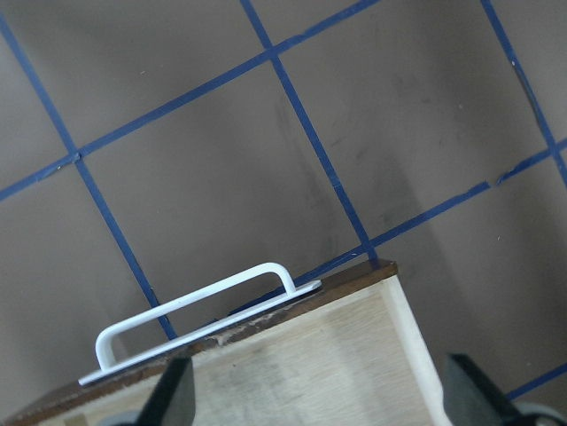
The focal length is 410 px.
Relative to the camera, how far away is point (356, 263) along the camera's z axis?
1.523ft

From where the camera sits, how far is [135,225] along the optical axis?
454 millimetres

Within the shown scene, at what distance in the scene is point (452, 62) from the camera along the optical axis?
1.482 feet

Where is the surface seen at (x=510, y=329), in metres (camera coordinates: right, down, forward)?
(0.258, 0.138, 0.474)

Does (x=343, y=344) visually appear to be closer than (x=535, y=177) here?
Yes

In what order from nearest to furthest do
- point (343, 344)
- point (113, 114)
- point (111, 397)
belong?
point (111, 397) < point (343, 344) < point (113, 114)

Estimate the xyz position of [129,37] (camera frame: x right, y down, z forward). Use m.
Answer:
(-0.171, -0.186, 0.441)

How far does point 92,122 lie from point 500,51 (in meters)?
0.455

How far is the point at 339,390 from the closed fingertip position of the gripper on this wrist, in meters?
0.215

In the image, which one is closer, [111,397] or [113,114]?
[111,397]

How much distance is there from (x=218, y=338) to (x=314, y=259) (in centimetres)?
18.9

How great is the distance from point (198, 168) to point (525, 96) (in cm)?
37.3

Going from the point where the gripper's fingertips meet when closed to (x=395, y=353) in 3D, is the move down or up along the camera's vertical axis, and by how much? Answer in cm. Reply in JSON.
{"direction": "down", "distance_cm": 6.3}

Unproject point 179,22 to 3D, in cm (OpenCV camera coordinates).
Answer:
(-11.8, -20.2, 44.1)

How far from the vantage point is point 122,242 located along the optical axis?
1.490ft

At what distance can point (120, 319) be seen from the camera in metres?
0.461

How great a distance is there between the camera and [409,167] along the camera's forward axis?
458mm

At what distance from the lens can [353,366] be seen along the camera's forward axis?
1.154 ft

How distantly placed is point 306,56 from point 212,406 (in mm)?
360

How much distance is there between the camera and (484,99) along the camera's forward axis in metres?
0.455

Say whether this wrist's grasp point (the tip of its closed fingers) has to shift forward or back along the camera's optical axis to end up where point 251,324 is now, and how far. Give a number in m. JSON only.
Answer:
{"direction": "forward", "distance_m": 0.132}

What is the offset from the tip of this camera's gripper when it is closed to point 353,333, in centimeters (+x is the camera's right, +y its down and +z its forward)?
(4.6, 4.6, 19.4)

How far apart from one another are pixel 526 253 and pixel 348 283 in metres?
0.291

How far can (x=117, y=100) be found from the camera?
44.4 cm

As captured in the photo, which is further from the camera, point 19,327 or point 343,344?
point 19,327

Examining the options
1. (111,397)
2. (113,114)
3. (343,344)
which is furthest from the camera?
(113,114)

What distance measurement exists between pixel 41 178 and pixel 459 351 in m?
0.510
